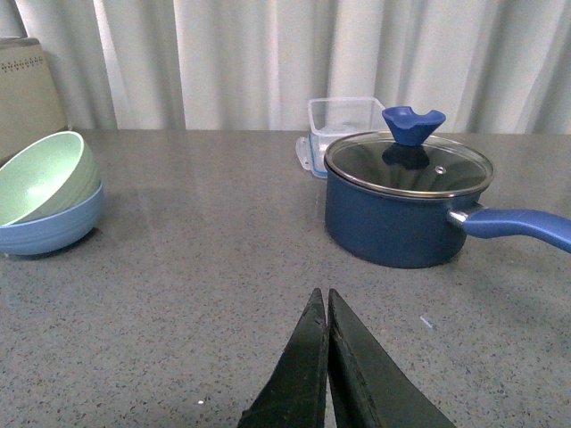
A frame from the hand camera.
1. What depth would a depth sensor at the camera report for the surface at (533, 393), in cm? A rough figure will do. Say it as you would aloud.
twenty-four centimetres
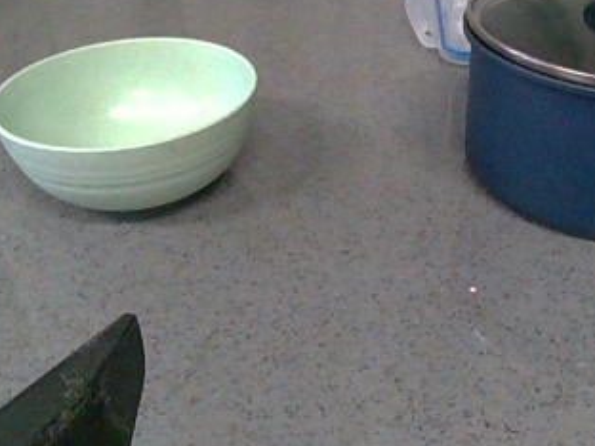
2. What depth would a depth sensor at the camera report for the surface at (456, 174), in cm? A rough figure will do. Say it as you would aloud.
forty-two centimetres
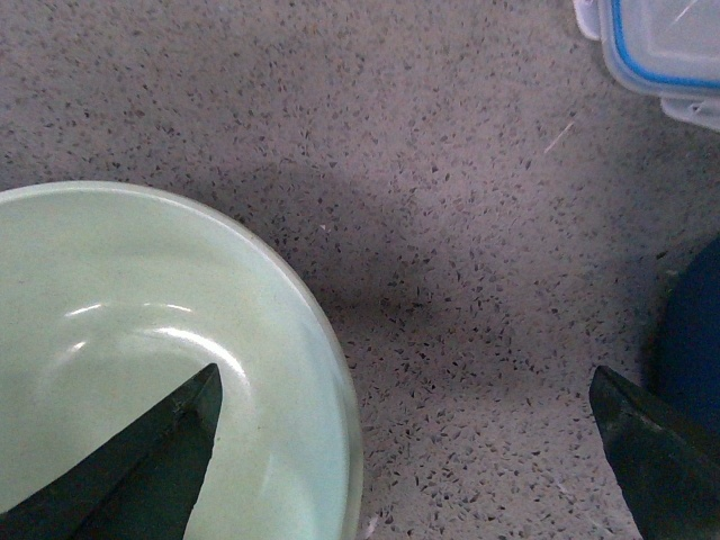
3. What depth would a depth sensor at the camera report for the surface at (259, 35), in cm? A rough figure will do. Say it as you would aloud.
eighteen centimetres
